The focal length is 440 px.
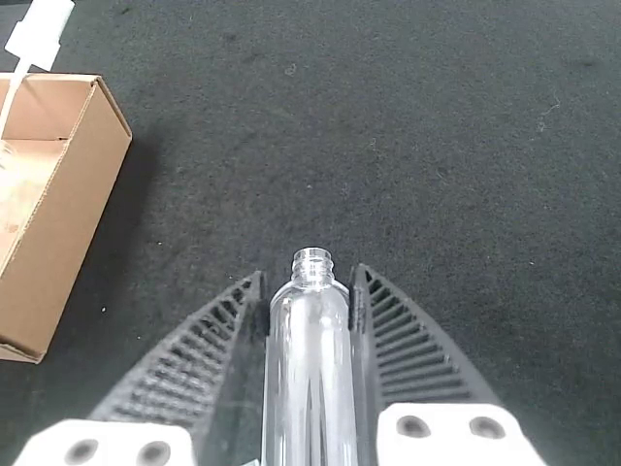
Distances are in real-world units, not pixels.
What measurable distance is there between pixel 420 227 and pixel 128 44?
28.6 centimetres

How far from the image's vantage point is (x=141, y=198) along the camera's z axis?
0.909 feet

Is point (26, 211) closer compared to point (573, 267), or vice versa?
point (573, 267)

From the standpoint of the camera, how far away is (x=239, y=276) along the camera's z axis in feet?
0.791

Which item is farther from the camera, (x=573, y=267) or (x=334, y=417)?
(x=573, y=267)

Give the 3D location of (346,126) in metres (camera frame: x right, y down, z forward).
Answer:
(0.028, -0.067, 0.290)

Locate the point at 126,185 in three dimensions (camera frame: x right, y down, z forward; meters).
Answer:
(-0.115, -0.027, 0.284)

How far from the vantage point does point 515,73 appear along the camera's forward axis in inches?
11.70

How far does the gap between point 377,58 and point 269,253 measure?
0.569 feet

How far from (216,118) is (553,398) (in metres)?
0.255

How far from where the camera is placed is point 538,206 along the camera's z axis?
0.241 m

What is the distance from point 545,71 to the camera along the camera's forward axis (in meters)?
0.294

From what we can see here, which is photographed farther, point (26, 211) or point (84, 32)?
point (84, 32)

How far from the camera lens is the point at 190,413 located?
0.288 ft

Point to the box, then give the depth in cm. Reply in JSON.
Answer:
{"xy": [59, 165], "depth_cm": 23.0}

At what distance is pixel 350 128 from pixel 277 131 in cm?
4.9

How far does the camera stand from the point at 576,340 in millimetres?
201

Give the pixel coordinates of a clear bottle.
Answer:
(310, 331)

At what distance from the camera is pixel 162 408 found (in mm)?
89
